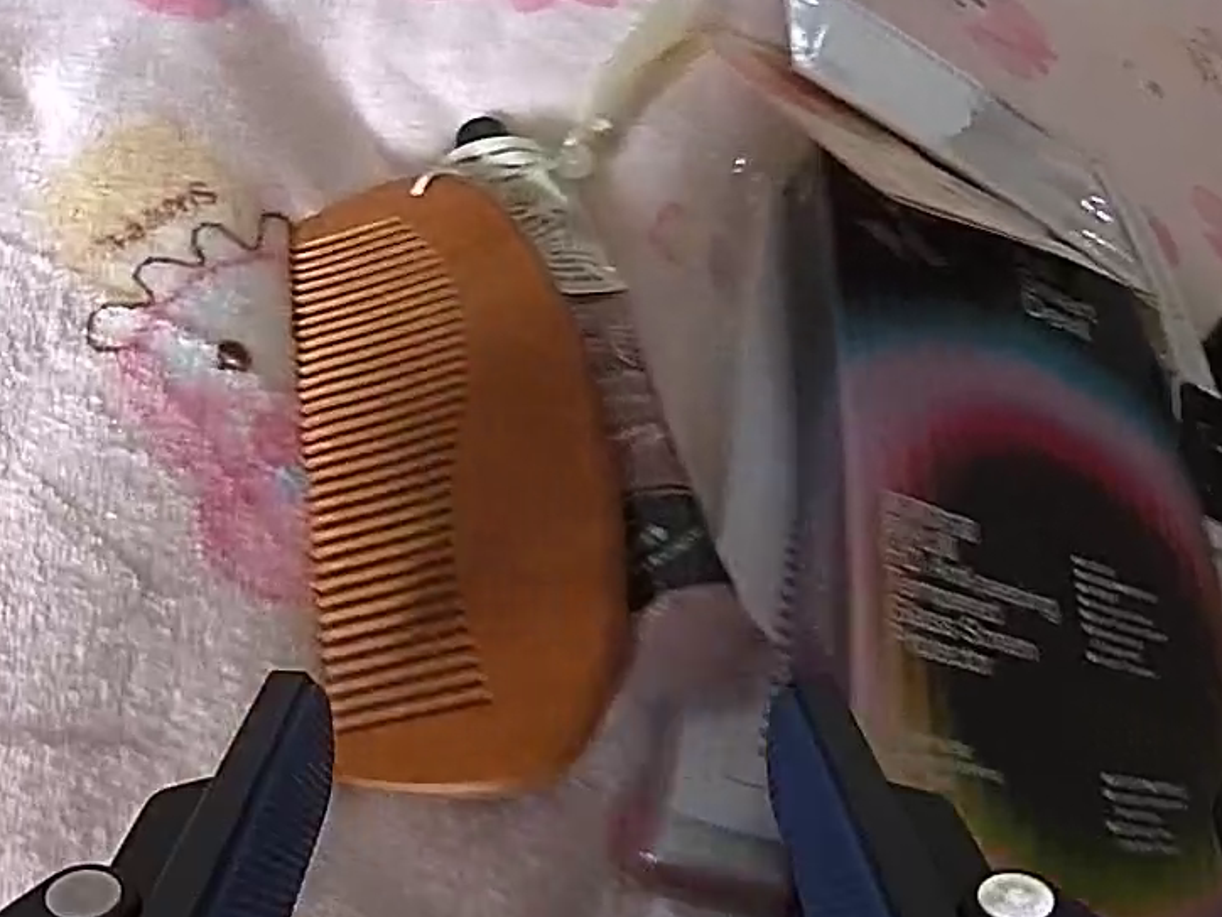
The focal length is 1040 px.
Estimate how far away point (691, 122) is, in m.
0.254
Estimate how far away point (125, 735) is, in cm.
13.0
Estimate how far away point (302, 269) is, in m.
0.195
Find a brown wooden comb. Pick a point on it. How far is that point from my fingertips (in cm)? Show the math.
Where the fingertips would meet: pixel (539, 699), depth ≈ 13.1 cm
Brown wooden comb: pixel (459, 463), depth ≈ 16.5 cm
Ahead = object depth − fingertip depth = 16.5 − 13.1 = 3.4 cm
Right of the fingertips ≈ -1.3 cm
Down from the fingertips ≈ -2.9 cm
Distance = √(ahead² + right² + down²) = √(3.4² + (-1.3)² + (-2.9)²) = 4.7 cm
